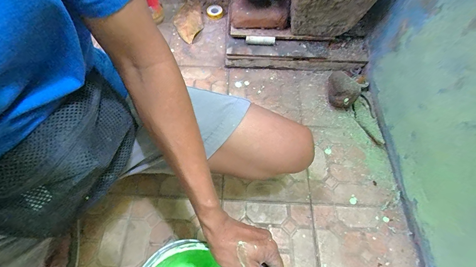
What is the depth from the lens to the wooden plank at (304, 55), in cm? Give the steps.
Opposite edges: (225, 52), (368, 55)
True span across the view: about 41.9 cm
Span in the image = sqrt((368 - 225)^2 + (55 - 52)^2) = 143 px
Focal length: about 240 px
Distance from the camera = focal length * true span / span in the image = 240 * 41.9 / 143 = 70.3 cm
